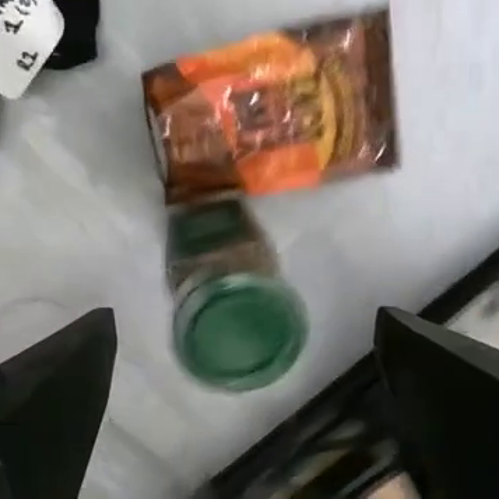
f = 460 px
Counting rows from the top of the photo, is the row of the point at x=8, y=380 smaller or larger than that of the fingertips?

Larger.

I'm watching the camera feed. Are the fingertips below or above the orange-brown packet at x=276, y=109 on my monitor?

Below.

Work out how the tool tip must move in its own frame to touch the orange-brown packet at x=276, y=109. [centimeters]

Right by 2 cm, then up by 4 cm, then forward by 14 cm.

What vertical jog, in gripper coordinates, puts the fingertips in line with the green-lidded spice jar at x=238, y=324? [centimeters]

Down by 2 cm.

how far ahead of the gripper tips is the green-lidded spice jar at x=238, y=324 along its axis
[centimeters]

~4 cm.

